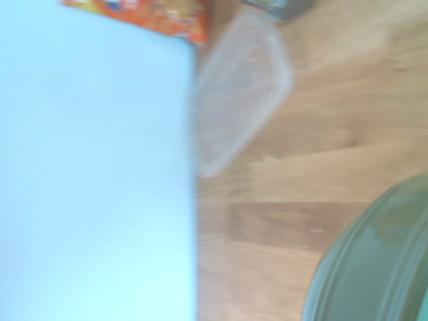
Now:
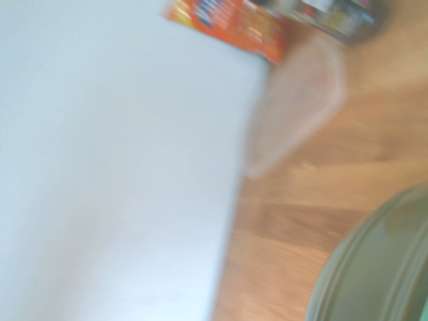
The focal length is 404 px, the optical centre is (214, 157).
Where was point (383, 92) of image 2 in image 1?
[337, 69]
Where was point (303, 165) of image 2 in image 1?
[263, 158]
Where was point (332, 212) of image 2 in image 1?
[308, 208]
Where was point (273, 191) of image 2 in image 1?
[236, 190]
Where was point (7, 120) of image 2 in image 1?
out of view
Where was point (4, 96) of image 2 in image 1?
out of view
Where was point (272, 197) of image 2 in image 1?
[236, 197]
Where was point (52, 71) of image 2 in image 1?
out of view
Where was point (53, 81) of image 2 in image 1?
out of view
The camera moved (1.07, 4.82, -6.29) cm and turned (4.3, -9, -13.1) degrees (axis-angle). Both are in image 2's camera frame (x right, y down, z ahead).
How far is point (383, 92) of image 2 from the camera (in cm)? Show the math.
In image 1: (337, 69)
Lens distortion: small
With the camera's turn undone = (337, 69) rotated by (-4.3, 9, 13.1) degrees = (423, 134)
Shift in y = 134 - 92 = 42 px
Pixels from centre = 134 - 157 = -23 px
Depth = (focal length * move down - pixels from centre * move ahead) / shift = (404 * 4.82 - (-23) * (-6.29)) / 42 = (1947.28 - 144.67) / 42 = 1802.61 / 42 = 42.9 cm
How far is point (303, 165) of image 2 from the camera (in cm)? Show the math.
In image 1: (263, 158)
Lens distortion: small
With the camera's turn undone = (263, 158) rotated by (-4.3, 9, 13.1) degrees = (324, 208)
Shift in y = 208 - 165 = 43 px
Pixels from centre = 208 - 157 = 51 px
Depth = (focal length * move down - pixels from centre * move ahead) / shift = (404 * 4.82 - 51 * (-6.29)) / 43 = (1947.28 - (-320.79)) / 43 = 2268.07 / 43 = 52.7 cm
